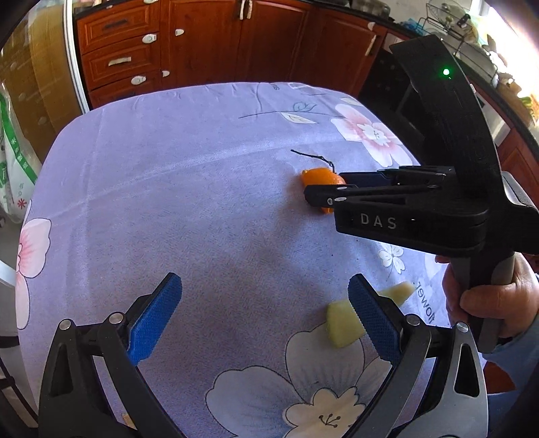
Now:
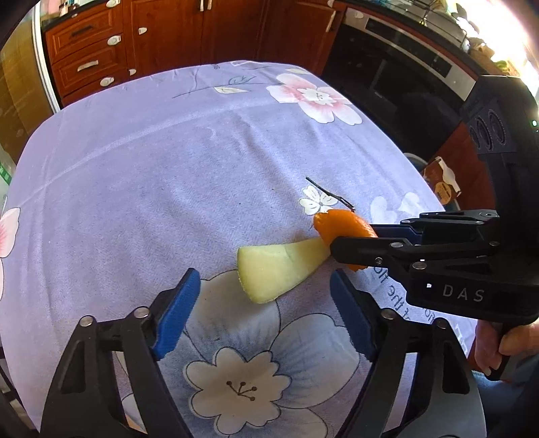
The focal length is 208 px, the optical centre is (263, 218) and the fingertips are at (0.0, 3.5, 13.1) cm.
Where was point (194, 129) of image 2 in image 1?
[275, 162]
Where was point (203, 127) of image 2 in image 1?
[283, 162]
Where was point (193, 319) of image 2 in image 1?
[297, 367]
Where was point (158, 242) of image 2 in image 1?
[257, 294]
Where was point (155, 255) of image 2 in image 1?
[255, 308]
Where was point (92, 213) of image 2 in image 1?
[163, 250]
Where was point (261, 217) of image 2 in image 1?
[351, 269]
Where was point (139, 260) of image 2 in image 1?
[237, 313]
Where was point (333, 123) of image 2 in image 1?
[391, 167]
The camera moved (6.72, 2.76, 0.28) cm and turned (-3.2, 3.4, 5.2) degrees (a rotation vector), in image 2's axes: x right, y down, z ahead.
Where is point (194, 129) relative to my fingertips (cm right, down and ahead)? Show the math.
In image 1: (275, 162)
Lens distortion: too large to triangulate
Depth by eye: about 19.8 cm
Right of the camera: about -7.3 cm
Down from the camera: about -9.6 cm
Offset = (right, down, depth) - fingertips = (-7.3, -9.6, 19.8) - (0.0, 3.5, 13.1) = (-7.3, -13.1, 6.7) cm
If I closed now, would that point be between the fingertips? no
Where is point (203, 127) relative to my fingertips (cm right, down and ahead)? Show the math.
In image 1: (283, 162)
Lens distortion: too large to triangulate
Depth by eye: about 20.1 cm
Right of the camera: about -6.4 cm
Down from the camera: about -9.8 cm
Offset = (right, down, depth) - fingertips = (-6.4, -9.8, 20.1) - (0.0, 3.5, 13.1) = (-6.4, -13.3, 7.0) cm
If I closed now, would that point be between the fingertips? no
